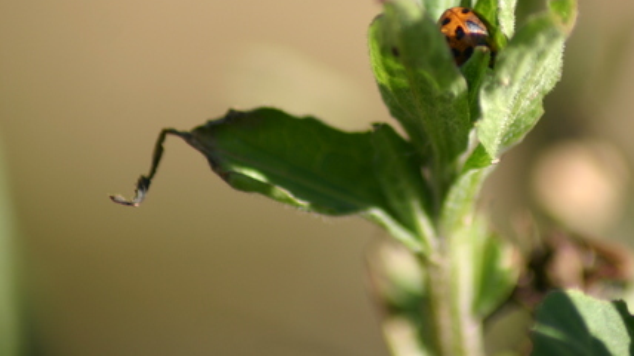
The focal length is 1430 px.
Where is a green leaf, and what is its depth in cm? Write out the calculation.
Position in the image: (305, 168)
Endpoints: (160, 135), (424, 195)
Apparent span = sqrt((424 - 160)^2 + (195 - 135)^2) = 271 px
True span: about 2.3 cm
Depth = focal length * true span / apparent span = 1430 * 2.3 / 271 = 12.1 cm
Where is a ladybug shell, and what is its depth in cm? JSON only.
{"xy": [464, 33], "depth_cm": 11.9}
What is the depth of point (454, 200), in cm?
12.2
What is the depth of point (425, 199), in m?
0.124
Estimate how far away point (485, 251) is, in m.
0.136
